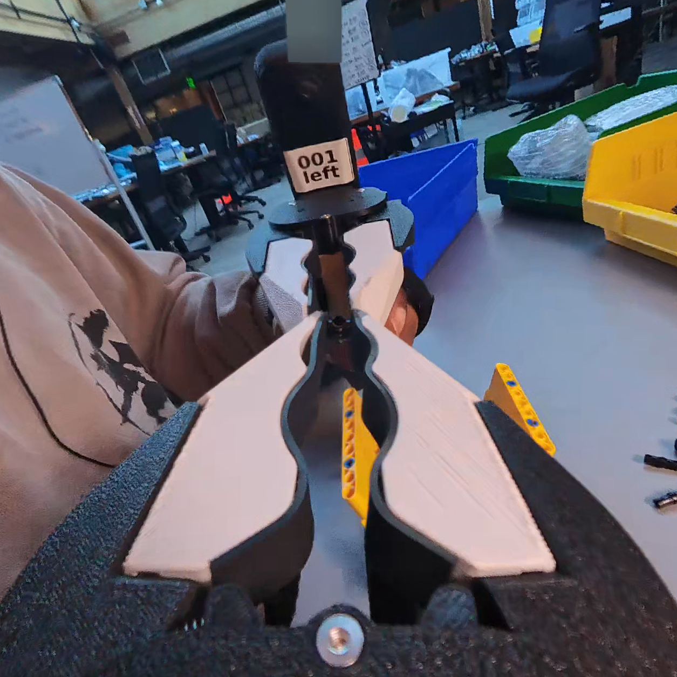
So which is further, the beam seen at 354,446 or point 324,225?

point 324,225

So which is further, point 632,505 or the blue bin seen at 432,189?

the blue bin seen at 432,189

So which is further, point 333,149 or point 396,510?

point 333,149

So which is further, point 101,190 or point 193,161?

point 193,161

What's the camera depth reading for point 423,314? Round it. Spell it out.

twenty-five centimetres

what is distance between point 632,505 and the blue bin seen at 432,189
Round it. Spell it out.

forty-one centimetres

